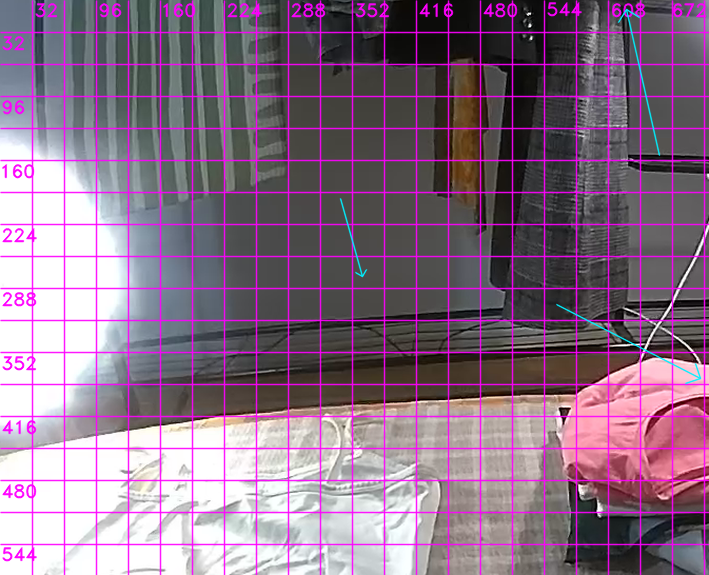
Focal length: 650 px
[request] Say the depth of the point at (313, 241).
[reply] 1615 mm
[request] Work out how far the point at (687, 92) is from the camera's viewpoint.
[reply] 1355 mm
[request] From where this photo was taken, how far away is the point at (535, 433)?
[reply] 577 mm
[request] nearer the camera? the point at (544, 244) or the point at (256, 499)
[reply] The point at (256, 499)
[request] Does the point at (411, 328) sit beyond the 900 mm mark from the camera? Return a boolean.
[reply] True
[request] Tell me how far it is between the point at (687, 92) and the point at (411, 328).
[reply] 860 mm
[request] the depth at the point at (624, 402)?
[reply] 475 mm
